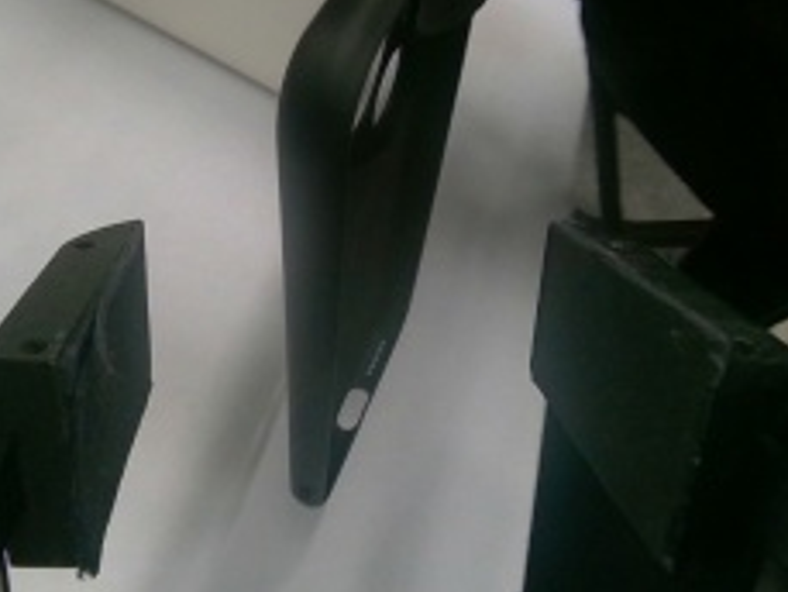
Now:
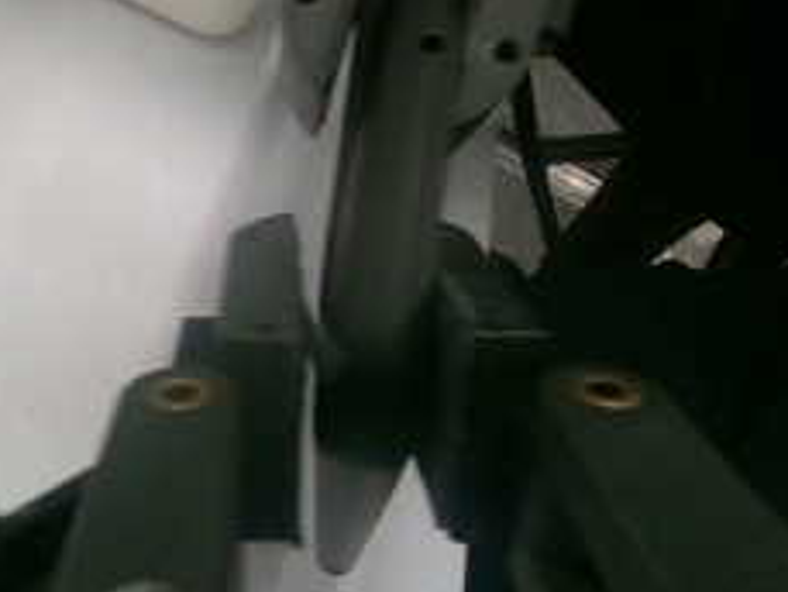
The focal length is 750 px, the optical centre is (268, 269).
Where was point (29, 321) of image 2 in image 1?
hidden
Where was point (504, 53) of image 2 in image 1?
moved
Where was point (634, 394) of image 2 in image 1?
on the gripper
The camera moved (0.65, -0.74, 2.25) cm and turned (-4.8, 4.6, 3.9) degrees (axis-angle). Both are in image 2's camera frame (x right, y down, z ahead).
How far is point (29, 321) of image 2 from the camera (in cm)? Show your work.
In image 1: hidden, so can't triangulate
Depth by eye ≈ 23.3 cm
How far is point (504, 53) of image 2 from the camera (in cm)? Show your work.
In image 1: it moved, so can't triangulate
Depth by eye ≈ 10.2 cm
